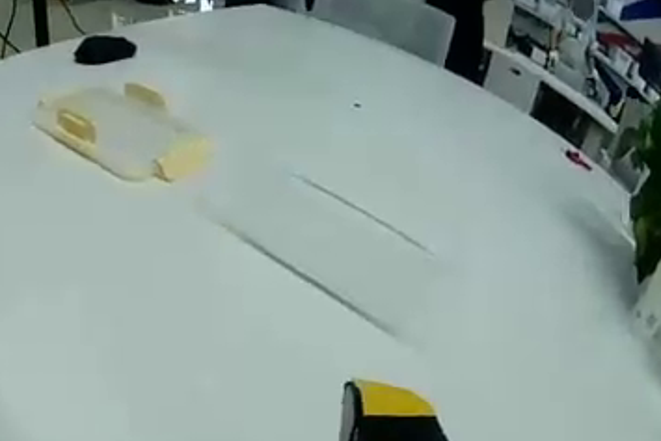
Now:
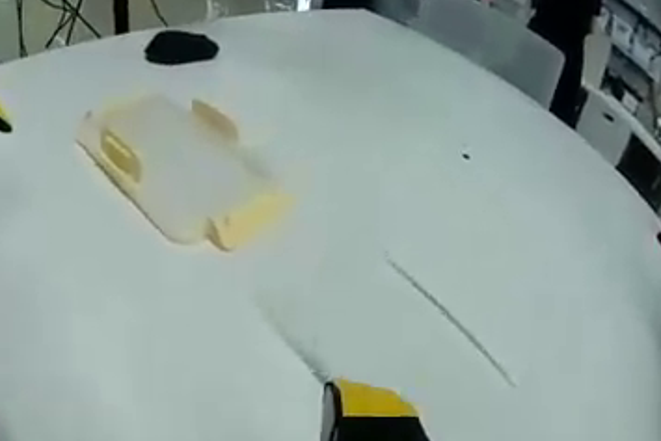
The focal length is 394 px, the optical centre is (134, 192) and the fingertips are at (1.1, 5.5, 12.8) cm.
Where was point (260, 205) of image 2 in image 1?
[194, 149]
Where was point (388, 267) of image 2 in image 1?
[305, 185]
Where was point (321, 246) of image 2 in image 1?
[245, 173]
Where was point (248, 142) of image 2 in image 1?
[175, 110]
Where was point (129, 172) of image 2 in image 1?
[84, 136]
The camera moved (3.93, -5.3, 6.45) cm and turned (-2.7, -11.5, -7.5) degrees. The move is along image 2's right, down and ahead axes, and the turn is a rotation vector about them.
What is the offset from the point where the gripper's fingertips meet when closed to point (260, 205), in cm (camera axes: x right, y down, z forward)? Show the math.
Same point in image 1: (194, 149)
Lens distortion: small
Without the rotation = (194, 149) rotated by (2.7, 11.5, 7.5) degrees = (286, 141)
Parallax in y = 141 − 205 = -64 px
Pixels from centre = 141 − 192 = -51 px
Depth = (focal length × move down − pixels from centre × move ahead) / parallax = (394 × (-5.3) − (-51) × 6.45) / (-64) = (-2088.2 − (-328.95)) / (-64) = -1759.25 / (-64) = 27.5 cm
Right of the camera ≈ 9.1 cm
Down from the camera ≈ 1.0 cm
Offset = (right, down, depth) − fingertips = (9.1, 1.0, 27.5) − (1.1, 5.5, 12.8) = (8.0, -4.5, 14.7) cm
Would closing now pinch that exact spot? no
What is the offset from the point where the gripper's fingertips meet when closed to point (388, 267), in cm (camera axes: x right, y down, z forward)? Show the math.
Same point in image 1: (305, 185)
Lens distortion: too large to triangulate
Estimated depth ≈ 23.2 cm
Right of the camera ≈ 17.9 cm
Down from the camera ≈ 5.3 cm
Offset = (right, down, depth) − fingertips = (17.9, 5.3, 23.2) − (1.1, 5.5, 12.8) = (16.8, -0.2, 10.4) cm
Would closing now pinch that exact spot? no
